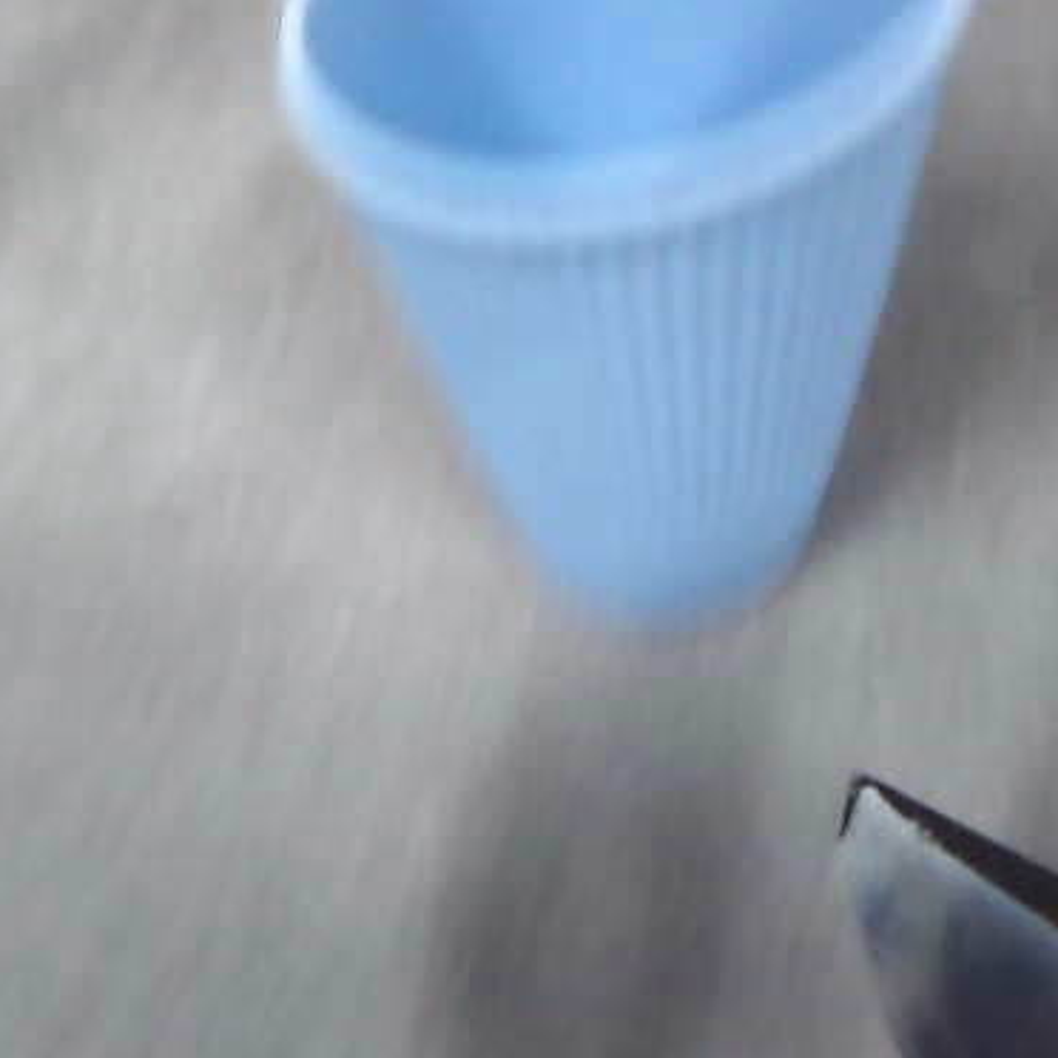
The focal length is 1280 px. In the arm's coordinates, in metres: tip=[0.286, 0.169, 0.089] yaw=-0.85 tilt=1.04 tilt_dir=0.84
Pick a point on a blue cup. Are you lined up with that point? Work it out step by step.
Blue cup: at (621, 115)
Going straight down, the gripper lands at: (496, 1042)
Gap right in the image: about 0.034 m
Gap up in the image: about 0.124 m
Image right, in the arm's axes = (cos(yaw), sin(yaw)) = (cos(-0.85), sin(-0.85)) = (0.660, -0.751)
Image up, in the arm's axes = (-sin(yaw), cos(yaw)) = (0.751, 0.660)
Move = gap right * image right + gap up * image up = 0.034 * (0.660, -0.751) + 0.124 * (0.751, 0.660) = (0.116, 0.056) m
Goal = tip + move = (0.286, 0.169) + (0.116, 0.056) = (0.402, 0.225) m
Length of the move = sqrt(0.116^2 + 0.056^2) = 0.129 m
Lined up (within 0.02 m)? 0.129 >= 0.02, so no
